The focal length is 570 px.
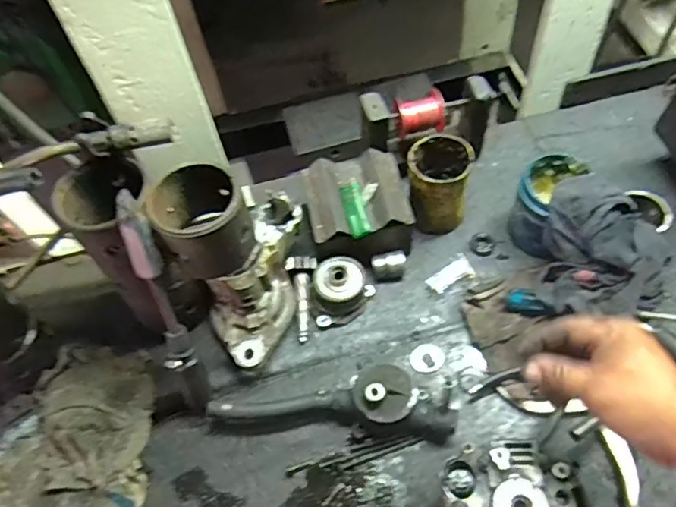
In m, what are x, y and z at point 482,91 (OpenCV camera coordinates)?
(0.178, -0.199, 0.692)

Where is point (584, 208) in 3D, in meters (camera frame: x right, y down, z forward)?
(0.272, -0.050, 0.619)

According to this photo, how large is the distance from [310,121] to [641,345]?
0.809m

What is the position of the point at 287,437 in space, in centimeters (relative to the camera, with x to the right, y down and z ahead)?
(-5.7, 20.6, 63.7)

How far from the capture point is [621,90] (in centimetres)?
83.1

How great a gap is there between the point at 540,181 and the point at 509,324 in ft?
0.622

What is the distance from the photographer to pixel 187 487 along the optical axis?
0.626 m

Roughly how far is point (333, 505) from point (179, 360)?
222mm

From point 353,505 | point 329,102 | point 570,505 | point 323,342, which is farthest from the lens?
point 329,102

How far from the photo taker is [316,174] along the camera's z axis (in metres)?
0.707

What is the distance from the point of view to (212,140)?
899mm

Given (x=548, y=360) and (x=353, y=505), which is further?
(x=353, y=505)

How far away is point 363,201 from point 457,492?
33.7 cm

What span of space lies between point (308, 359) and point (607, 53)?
173.2 cm

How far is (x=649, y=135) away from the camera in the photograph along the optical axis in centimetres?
80.7

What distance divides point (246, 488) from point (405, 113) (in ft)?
1.547

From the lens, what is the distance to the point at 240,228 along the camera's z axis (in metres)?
0.546

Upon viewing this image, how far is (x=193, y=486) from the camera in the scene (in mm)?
626

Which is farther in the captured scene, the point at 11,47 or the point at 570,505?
the point at 11,47

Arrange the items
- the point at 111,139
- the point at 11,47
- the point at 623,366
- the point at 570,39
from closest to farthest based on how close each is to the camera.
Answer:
the point at 623,366 → the point at 111,139 → the point at 570,39 → the point at 11,47

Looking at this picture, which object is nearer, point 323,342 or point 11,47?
point 323,342

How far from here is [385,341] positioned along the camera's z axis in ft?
2.247

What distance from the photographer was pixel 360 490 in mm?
604
